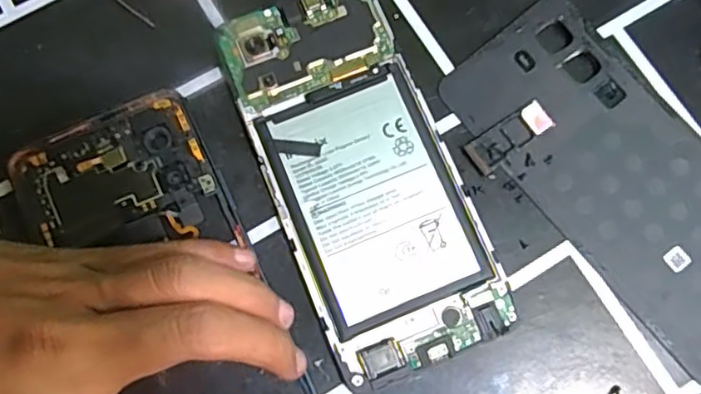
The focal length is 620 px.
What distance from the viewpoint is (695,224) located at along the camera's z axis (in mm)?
250

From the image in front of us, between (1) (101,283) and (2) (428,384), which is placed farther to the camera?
(2) (428,384)

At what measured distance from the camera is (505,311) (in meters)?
0.240

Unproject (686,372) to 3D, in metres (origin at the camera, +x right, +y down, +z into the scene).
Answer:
(0.133, 0.069, 0.241)

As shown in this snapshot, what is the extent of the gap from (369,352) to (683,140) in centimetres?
16.0

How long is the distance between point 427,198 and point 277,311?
74 millimetres

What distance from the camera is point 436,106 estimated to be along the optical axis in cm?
26.4

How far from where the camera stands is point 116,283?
0.203 metres

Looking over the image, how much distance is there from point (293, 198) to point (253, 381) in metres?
0.073

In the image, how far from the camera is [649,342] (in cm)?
24.5

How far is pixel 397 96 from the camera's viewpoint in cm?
25.7

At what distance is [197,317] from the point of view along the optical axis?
194 mm

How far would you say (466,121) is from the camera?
264 millimetres

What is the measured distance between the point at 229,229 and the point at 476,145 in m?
0.109

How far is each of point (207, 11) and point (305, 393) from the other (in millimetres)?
170

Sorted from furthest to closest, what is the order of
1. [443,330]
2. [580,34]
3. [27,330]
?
[580,34] → [443,330] → [27,330]

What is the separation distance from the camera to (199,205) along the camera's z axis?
25.4 cm

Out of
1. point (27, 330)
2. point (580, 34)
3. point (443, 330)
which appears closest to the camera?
point (27, 330)

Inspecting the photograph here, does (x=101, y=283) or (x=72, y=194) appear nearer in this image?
(x=101, y=283)

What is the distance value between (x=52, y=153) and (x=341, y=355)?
0.143 meters

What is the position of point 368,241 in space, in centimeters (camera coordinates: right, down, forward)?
(0.7, 1.8, 24.6)

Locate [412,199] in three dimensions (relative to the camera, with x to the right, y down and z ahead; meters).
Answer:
(0.025, 0.001, 0.248)

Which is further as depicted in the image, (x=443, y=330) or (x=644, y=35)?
(x=644, y=35)
